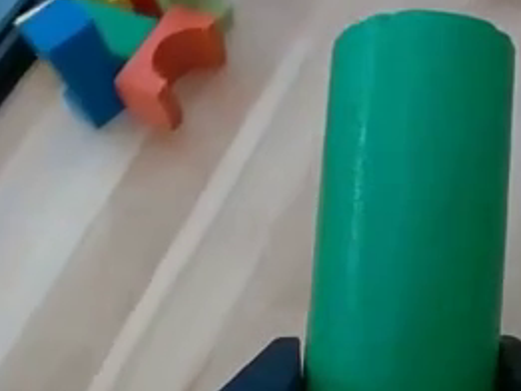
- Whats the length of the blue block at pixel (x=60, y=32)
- 6.4 cm
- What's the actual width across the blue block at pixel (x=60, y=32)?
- 2.7 cm
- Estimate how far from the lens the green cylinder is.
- 9.1 cm
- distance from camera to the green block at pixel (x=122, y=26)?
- 35.6 cm
